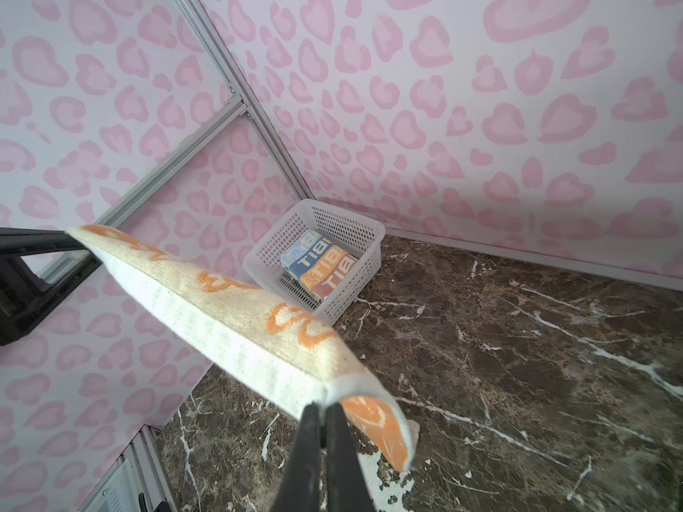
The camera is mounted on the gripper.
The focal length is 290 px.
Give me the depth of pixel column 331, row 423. 8.1 cm from the camera.
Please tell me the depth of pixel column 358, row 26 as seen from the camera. 45.5 cm or so.
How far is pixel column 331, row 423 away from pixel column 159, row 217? It comes to 71.5 cm.
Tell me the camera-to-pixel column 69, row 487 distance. 60.7 cm from the camera.
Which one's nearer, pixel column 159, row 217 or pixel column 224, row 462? It looks like pixel column 224, row 462 is nearer.
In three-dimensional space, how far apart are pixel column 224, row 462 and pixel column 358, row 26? 77.1 cm or so.
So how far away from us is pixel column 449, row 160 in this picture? About 53.6 cm from the camera.
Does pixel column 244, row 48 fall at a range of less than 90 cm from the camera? Yes
